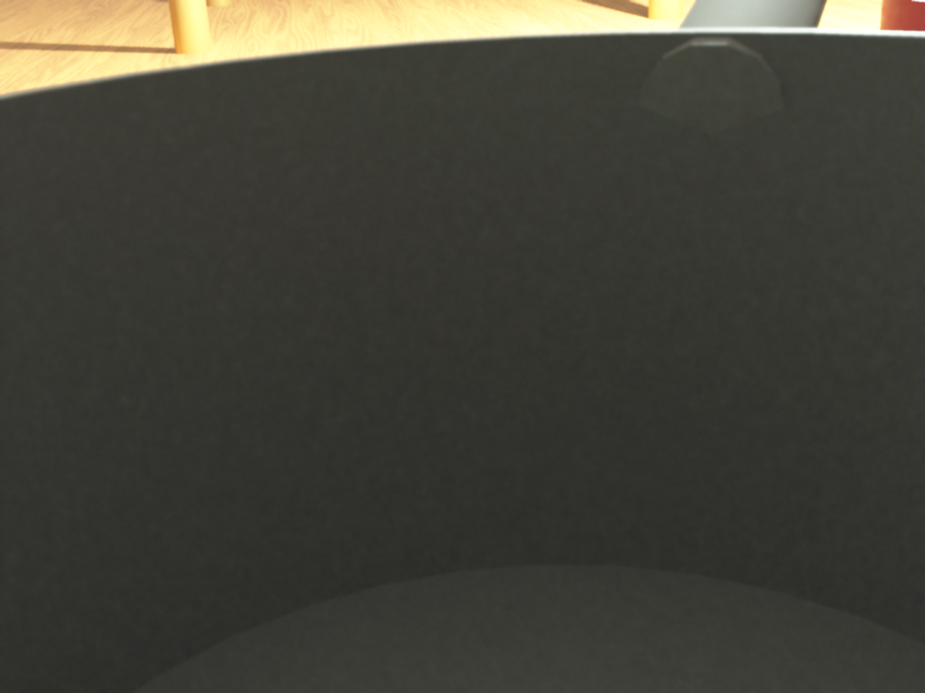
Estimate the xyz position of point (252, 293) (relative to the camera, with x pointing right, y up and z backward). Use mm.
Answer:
(-32, 8, -179)

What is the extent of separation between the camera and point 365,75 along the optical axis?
0.176 metres

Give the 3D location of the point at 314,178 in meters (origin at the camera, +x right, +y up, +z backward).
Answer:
(-0.022, 0.025, -0.178)

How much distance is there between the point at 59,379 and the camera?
0.529 ft

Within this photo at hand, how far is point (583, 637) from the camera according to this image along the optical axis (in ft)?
0.617

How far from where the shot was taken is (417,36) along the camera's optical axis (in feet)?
3.063

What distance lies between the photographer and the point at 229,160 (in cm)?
17.1

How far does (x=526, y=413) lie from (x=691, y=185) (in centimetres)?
4.7

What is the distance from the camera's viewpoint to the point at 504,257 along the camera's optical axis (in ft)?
0.618

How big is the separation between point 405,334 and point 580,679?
0.060m

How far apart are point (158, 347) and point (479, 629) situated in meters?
0.069

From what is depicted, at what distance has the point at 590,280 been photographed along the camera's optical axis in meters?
0.189

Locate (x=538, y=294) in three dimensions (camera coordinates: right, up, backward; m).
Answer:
(0.012, 0.008, -0.191)

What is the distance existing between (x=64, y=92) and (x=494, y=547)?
0.341ft

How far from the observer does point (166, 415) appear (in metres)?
0.176

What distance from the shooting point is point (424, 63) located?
17.7 centimetres

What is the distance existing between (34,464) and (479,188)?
77 mm

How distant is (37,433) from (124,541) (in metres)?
0.024
